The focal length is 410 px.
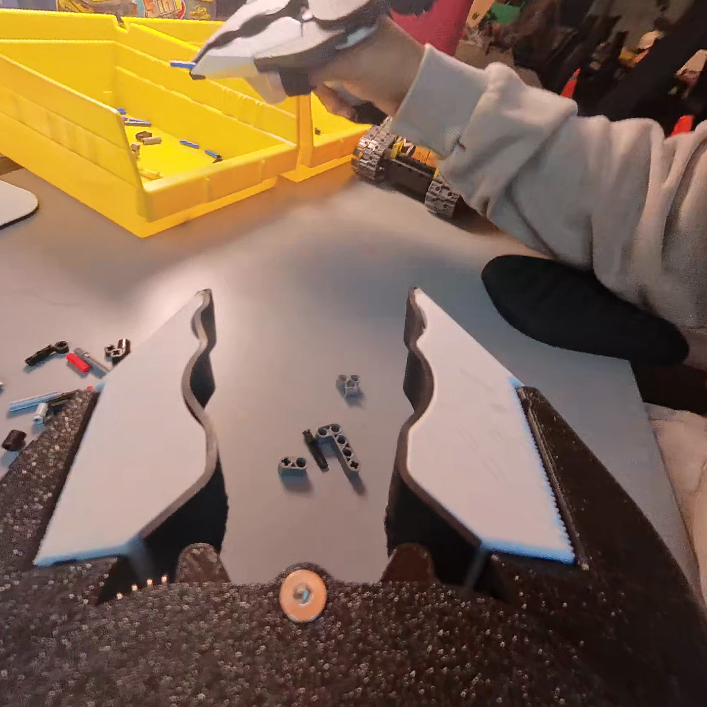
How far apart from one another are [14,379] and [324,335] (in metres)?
0.192

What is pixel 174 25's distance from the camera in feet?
1.672

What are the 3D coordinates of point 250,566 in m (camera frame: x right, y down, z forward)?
(-0.048, 0.094, 0.181)

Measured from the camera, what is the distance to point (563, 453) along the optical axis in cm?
8.2

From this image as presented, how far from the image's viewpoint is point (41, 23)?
1.270 ft

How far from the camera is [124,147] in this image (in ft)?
0.857

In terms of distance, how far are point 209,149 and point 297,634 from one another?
535 millimetres

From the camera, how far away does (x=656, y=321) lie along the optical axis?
16.01 inches

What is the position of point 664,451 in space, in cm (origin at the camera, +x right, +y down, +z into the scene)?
(21.5, 6.8, 31.4)

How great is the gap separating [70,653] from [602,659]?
0.063 metres

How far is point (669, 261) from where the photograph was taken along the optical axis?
14.39 inches

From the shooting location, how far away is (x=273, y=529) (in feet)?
0.639

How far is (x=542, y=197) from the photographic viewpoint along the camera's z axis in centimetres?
36.9

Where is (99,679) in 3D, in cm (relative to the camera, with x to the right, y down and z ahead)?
(-2.8, 3.6, 4.4)

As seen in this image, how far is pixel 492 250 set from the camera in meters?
0.475

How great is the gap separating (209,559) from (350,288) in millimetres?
307
